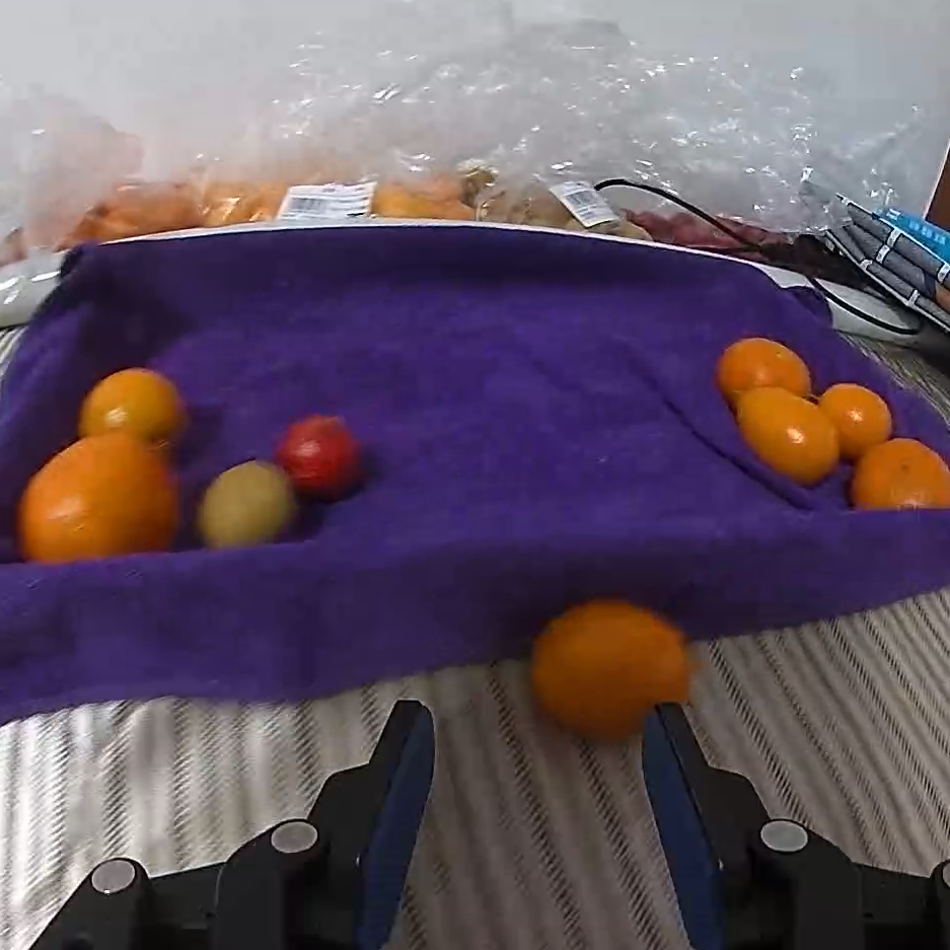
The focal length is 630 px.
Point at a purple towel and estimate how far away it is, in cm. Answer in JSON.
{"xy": [538, 416], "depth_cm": 22.0}
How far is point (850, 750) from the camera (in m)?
0.152
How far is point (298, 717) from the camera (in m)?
0.134
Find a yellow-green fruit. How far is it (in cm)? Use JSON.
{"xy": [245, 508], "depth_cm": 14.5}
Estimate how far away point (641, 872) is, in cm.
12.2
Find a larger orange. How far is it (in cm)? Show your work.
Location: (606, 659)
Opposite edges: (530, 670), (688, 670)
Apparent size = 688 − 530 = 158 px
Actual size ≈ 3.5 cm
Distance = focal length × actual size ÷ apparent size = 630 × 3.5 ÷ 158 = 14.0 cm
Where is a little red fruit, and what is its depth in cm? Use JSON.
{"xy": [319, 453], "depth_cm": 16.6}
